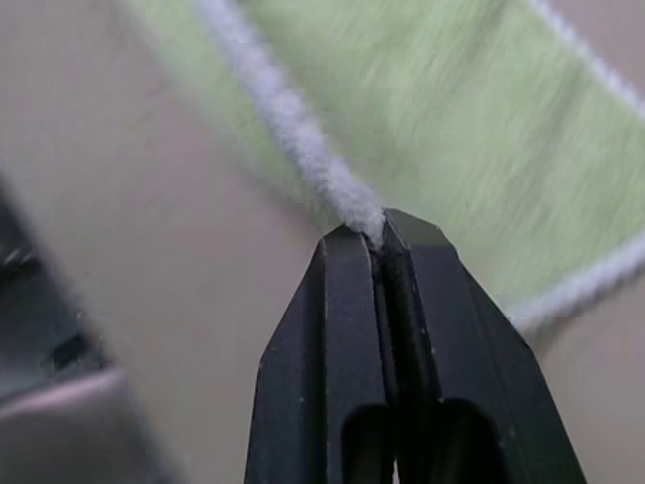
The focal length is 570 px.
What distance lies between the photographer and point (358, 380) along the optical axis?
0.06m

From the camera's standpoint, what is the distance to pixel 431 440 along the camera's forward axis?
6.2 centimetres

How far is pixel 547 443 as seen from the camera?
5.9 cm

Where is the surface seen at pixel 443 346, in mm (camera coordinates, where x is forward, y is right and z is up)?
(63, 13, -11)

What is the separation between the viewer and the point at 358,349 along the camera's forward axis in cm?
6.4

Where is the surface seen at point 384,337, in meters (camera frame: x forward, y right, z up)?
(0.071, 0.008, -0.012)

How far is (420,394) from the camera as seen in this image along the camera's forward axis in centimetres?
6.3

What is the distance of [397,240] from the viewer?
0.260ft

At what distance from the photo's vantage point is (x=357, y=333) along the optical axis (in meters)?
0.07

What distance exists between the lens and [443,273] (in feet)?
0.24

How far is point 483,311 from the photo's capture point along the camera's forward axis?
7.0 centimetres

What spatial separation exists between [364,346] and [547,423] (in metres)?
0.02

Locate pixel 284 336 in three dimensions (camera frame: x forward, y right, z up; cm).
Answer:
(6.9, -0.5, -1.1)

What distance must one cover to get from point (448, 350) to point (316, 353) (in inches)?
0.58
